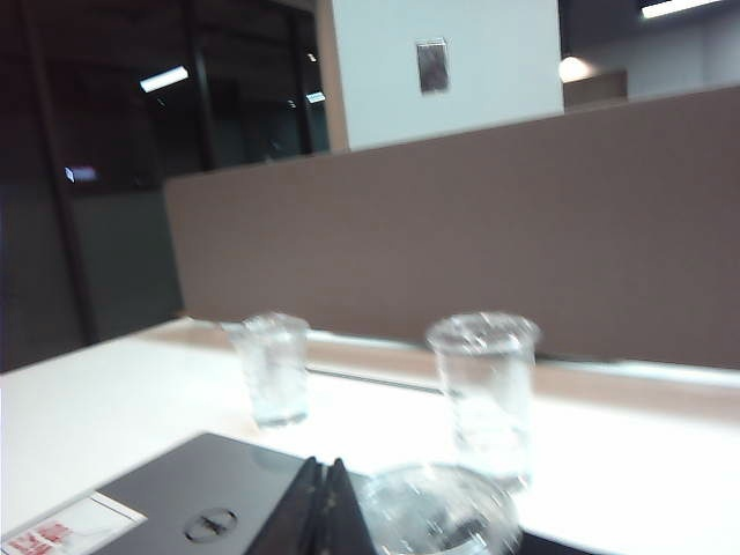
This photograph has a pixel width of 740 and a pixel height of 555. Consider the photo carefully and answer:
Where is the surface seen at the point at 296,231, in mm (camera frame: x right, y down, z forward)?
(-144, -79, 943)

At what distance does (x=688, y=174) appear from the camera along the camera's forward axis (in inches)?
22.37

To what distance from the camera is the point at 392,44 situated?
2.083 m

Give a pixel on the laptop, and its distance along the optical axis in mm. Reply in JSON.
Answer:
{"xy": [191, 496], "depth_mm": 478}

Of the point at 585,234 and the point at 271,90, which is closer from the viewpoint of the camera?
the point at 585,234

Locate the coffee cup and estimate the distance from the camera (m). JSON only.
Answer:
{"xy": [434, 509], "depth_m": 0.270}

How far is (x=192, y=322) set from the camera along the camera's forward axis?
1.283 metres

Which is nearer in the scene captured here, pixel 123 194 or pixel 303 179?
pixel 303 179

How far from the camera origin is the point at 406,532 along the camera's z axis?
0.849 ft

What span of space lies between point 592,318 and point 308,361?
45.1 cm

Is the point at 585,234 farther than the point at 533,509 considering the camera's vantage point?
Yes

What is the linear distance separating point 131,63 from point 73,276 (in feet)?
4.476

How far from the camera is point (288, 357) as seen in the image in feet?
2.034

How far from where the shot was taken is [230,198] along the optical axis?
1.027 m

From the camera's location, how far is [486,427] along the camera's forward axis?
1.422 feet

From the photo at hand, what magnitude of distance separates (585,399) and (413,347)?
1.056ft

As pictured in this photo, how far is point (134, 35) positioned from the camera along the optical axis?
10.769 feet

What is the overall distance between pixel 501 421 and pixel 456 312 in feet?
1.199

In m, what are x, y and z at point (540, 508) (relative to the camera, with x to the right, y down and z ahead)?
(0.135, 0.191, 0.435)
